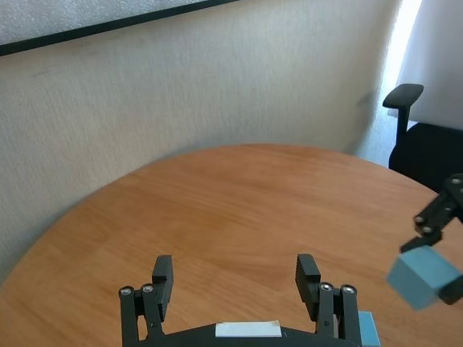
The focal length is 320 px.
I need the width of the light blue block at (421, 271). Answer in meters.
0.041 metres.
